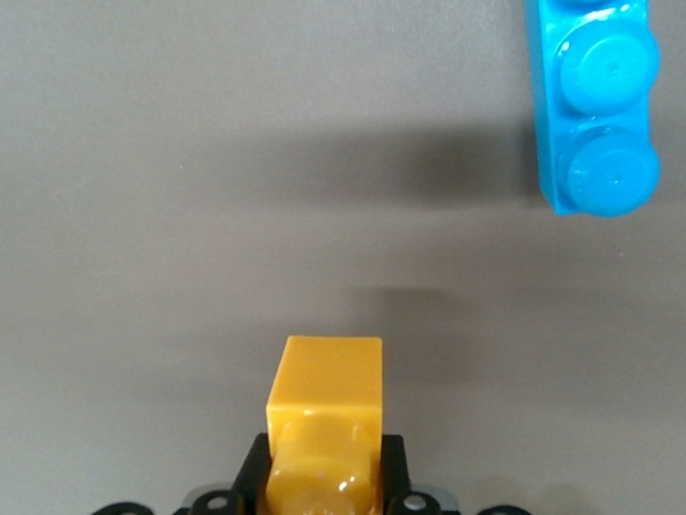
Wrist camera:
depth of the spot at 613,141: 14.9 cm
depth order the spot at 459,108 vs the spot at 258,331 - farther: The spot at 258,331
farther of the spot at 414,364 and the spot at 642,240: The spot at 414,364
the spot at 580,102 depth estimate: 14.8 cm
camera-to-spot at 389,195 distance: 22.2 cm
